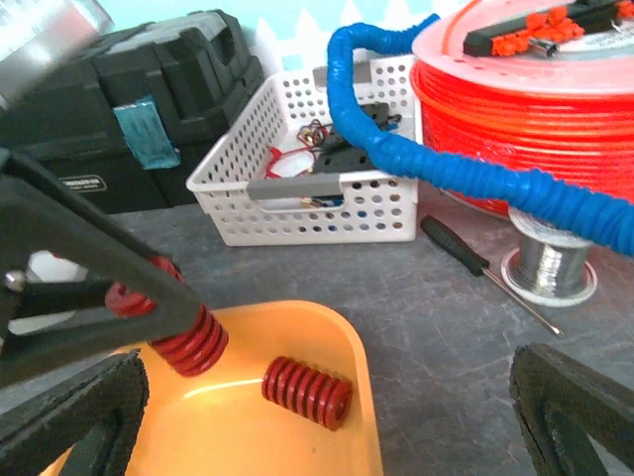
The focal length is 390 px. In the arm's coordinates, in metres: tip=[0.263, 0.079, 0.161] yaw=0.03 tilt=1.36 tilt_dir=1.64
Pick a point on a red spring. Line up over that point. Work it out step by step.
Red spring: at (320, 397)
Where the gripper would land: below the image
Error right in the image ~ -0.023 m
Error up in the image ~ 0.061 m
Image right, in the arm's axes = (cos(yaw), sin(yaw)) = (cos(0.03), sin(0.03)) = (1.000, 0.030)
Image up, in the arm's axes = (-sin(yaw), cos(yaw)) = (-0.030, 1.000)
Move = error right * image right + error up * image up = -0.023 * (1.000, 0.030) + 0.061 * (-0.030, 1.000) = (-0.025, 0.060) m
Goal = tip + move = (0.263, 0.079) + (-0.025, 0.060) = (0.238, 0.139) m
Length of the move = sqrt((-0.025)**2 + 0.060**2) = 0.065 m
Lined up to begin with (within 0.02 m)? 0.065 >= 0.02, so no
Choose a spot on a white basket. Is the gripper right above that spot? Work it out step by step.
White basket: at (377, 212)
Where the gripper would land: below the image
Error right in the image ~ 0.030 m
Error up in the image ~ 0.217 m
Image right, in the arm's axes = (cos(yaw), sin(yaw)) = (cos(0.03), sin(0.03)) = (1.000, 0.030)
Image up, in the arm's axes = (-sin(yaw), cos(yaw)) = (-0.030, 1.000)
Move = error right * image right + error up * image up = 0.030 * (1.000, 0.030) + 0.217 * (-0.030, 1.000) = (0.023, 0.218) m
Goal = tip + move = (0.263, 0.079) + (0.023, 0.218) = (0.286, 0.297) m
Length of the move = sqrt(0.023**2 + 0.218**2) = 0.219 m
Lined up (within 0.02 m)? 0.219 >= 0.02, so no
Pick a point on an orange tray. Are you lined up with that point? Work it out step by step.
Orange tray: at (210, 423)
Where the gripper would land: below the image
Error right in the image ~ -0.101 m
Error up in the image ~ 0.062 m
Image right, in the arm's axes = (cos(yaw), sin(yaw)) = (cos(0.03), sin(0.03)) = (1.000, 0.030)
Image up, in the arm's axes = (-sin(yaw), cos(yaw)) = (-0.030, 1.000)
Move = error right * image right + error up * image up = -0.101 * (1.000, 0.030) + 0.062 * (-0.030, 1.000) = (-0.103, 0.059) m
Goal = tip + move = (0.263, 0.079) + (-0.103, 0.059) = (0.160, 0.138) m
Length of the move = sqrt((-0.103)**2 + 0.059**2) = 0.119 m
Lined up (within 0.02 m)? 0.119 >= 0.02, so no
